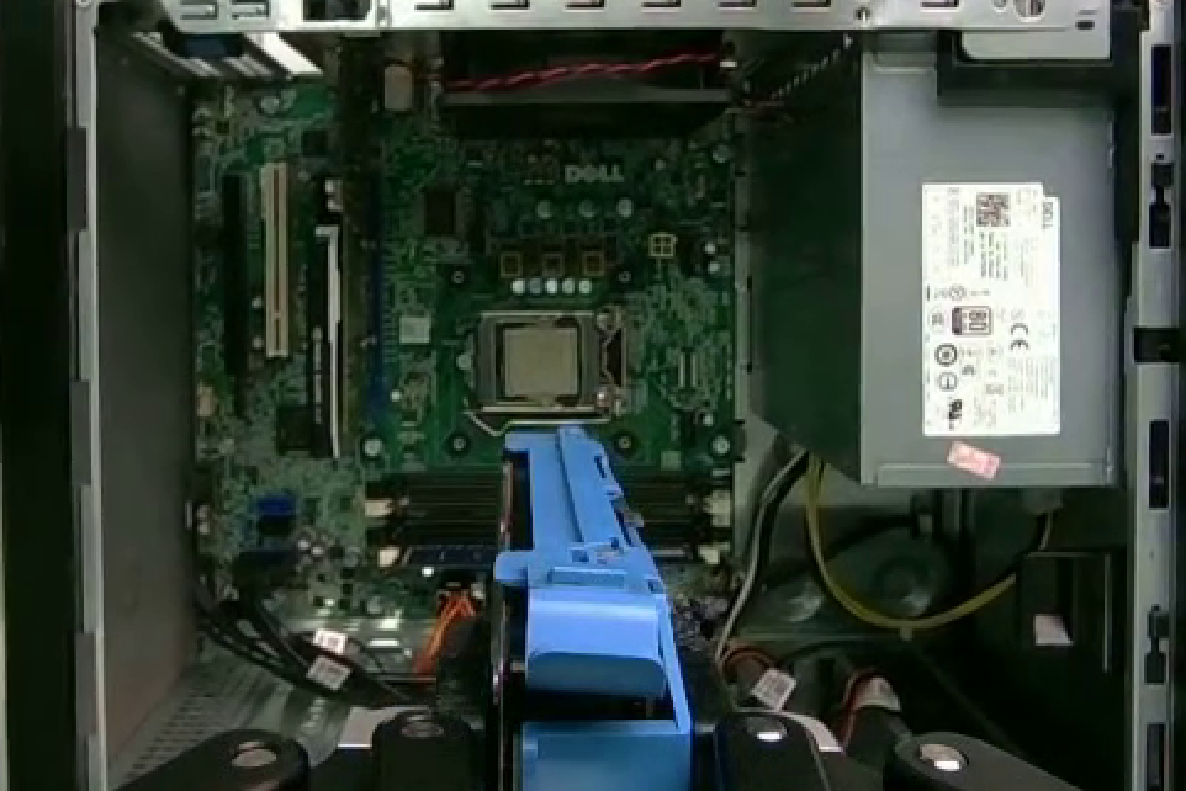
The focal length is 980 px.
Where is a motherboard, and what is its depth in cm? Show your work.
Location: (420, 289)
Edge pixels: (197, 340), (737, 336)
Apparent span = sqrt((737 - 197)^2 + (340 - 336)^2) = 540 px
Real span ≈ 24.4 cm
Depth = focal length * real span / apparent span = 980 * 24.4 / 540 = 44.3 cm
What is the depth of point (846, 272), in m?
0.312
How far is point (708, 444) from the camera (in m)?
0.441
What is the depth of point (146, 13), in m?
0.297
